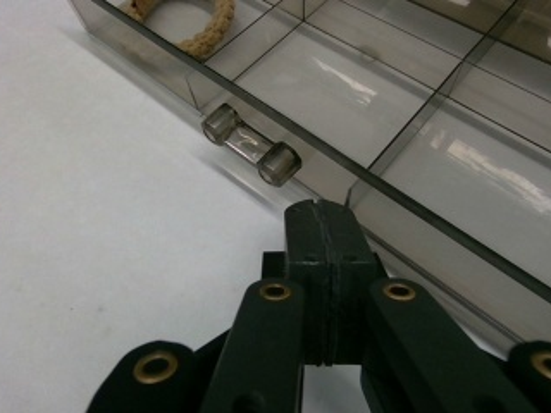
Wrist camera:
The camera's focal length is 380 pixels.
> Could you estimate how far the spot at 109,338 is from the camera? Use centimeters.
approximately 11.0 cm
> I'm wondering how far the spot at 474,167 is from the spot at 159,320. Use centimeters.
approximately 11.7 cm
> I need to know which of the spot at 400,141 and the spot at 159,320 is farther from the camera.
the spot at 400,141
